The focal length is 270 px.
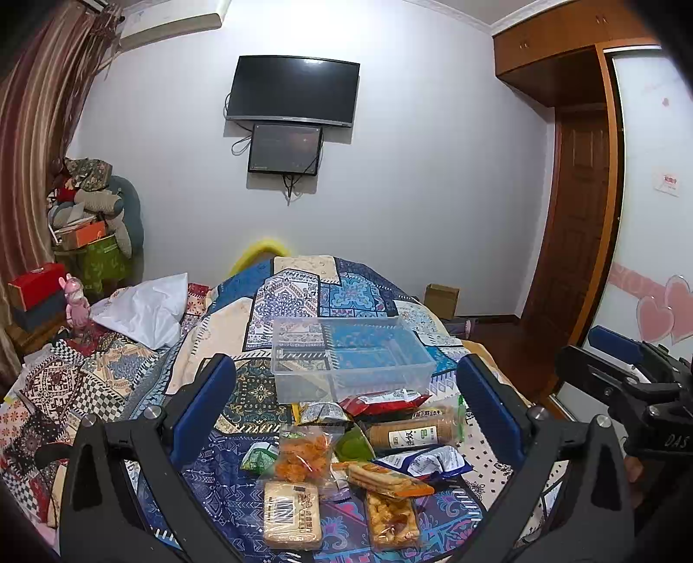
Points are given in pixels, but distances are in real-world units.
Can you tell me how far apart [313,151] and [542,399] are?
73.32 inches

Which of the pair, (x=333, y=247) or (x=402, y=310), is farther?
(x=333, y=247)

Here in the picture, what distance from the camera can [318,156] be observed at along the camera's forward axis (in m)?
1.360

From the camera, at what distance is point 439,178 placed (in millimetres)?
1582

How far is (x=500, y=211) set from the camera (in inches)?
68.56

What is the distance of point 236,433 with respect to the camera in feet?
0.981

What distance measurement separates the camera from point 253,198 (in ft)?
4.733

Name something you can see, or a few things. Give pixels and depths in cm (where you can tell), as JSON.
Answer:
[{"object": "biscuit roll", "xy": [412, 433], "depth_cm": 28.0}, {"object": "blue-white wrapper", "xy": [427, 461], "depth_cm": 23.3}, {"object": "white pillow", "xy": [143, 310], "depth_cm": 76.7}, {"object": "orange snack bag", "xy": [302, 451], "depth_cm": 23.3}, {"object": "pink toy", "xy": [78, 303]}, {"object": "red packet", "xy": [381, 401], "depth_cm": 32.7}]

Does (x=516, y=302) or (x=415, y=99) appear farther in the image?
(x=516, y=302)

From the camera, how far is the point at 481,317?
2.057 meters

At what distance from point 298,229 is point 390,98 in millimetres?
1002

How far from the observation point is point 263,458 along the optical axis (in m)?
0.242

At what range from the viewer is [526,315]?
1.956m

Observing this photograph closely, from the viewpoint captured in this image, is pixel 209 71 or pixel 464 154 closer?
pixel 209 71

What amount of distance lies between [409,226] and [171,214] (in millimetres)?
1532

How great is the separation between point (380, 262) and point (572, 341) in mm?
1253

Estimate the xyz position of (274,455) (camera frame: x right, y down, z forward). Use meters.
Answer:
(-0.084, 0.204, 0.251)

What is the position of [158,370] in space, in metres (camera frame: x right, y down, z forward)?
(-0.396, 0.190, 0.431)
